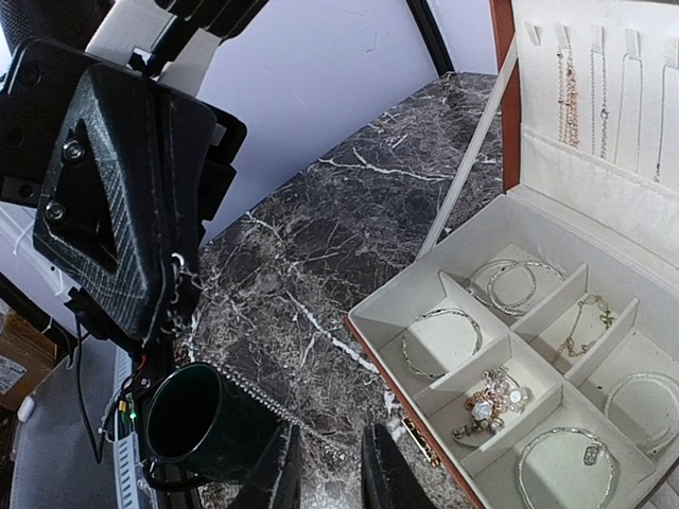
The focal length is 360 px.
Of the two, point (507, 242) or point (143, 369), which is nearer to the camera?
point (507, 242)

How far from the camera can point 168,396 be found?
280 millimetres

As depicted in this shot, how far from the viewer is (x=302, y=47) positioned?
0.593 m

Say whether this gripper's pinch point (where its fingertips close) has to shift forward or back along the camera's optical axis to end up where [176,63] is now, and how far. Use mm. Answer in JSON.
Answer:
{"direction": "forward", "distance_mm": 28}

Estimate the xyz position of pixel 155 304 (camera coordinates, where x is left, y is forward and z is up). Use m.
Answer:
(0.033, 0.063, -0.009)

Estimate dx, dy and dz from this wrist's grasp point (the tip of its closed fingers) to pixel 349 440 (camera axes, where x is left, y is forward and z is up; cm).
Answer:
(-1.5, 16.7, -9.4)

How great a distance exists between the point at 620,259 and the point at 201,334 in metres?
0.458

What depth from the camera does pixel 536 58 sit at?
0.204 metres

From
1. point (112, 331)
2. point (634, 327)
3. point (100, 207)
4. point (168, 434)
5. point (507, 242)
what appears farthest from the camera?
point (112, 331)

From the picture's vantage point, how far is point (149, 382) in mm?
412

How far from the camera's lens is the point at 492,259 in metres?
0.308

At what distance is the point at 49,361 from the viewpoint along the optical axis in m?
0.620

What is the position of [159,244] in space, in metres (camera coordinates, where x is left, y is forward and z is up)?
(0.034, 0.068, 0.002)

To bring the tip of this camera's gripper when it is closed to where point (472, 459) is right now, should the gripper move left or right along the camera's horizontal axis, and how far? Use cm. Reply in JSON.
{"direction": "right", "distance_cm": 8.3}

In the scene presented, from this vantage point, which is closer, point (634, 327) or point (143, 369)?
point (634, 327)

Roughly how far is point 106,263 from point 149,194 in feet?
0.073

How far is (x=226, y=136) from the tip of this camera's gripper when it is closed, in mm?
124

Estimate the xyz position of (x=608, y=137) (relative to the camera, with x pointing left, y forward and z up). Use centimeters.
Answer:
(-18.1, 17.9, 7.6)

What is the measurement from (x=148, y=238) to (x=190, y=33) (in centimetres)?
8.1

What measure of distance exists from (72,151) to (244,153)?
1.902 ft

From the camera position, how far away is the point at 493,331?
24.6 cm

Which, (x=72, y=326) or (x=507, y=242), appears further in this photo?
(x=72, y=326)

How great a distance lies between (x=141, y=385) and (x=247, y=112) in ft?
1.573

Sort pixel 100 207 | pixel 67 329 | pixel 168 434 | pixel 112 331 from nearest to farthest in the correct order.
pixel 100 207, pixel 168 434, pixel 112 331, pixel 67 329

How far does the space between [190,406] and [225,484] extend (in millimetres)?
80

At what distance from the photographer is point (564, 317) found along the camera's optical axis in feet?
0.775

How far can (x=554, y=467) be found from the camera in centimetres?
17.0
